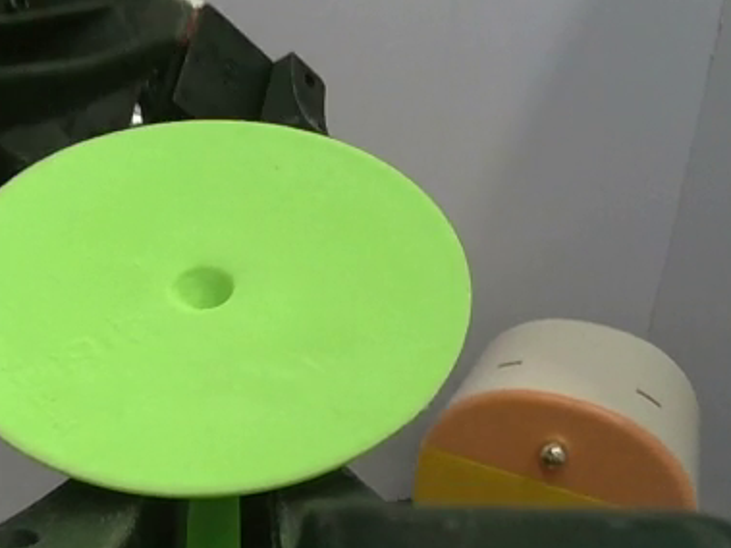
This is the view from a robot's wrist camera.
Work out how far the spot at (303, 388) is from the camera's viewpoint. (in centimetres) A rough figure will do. about 9 centimetres
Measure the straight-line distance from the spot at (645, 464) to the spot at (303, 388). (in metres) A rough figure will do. about 0.57 metres
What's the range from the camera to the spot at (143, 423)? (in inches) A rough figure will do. about 3 inches
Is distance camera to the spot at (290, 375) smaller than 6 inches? yes
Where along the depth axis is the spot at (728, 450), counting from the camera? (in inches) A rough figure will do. about 34 inches
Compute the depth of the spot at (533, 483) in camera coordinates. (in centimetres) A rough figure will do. about 65 centimetres
